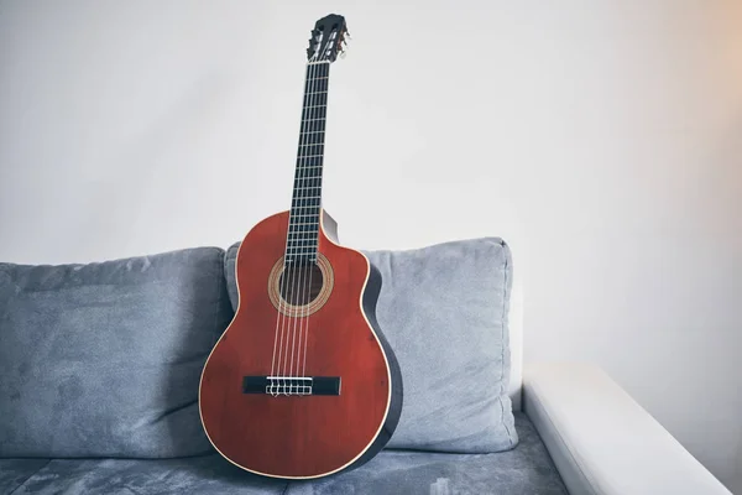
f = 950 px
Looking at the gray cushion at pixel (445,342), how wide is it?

About 0.58 m

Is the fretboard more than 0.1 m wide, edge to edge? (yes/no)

No

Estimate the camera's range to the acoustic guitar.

About 1.94 m

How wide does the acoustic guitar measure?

About 0.31 m

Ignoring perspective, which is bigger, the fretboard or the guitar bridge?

The fretboard

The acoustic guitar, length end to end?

About 0.92 m

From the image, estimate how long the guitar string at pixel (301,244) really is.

About 0.71 m

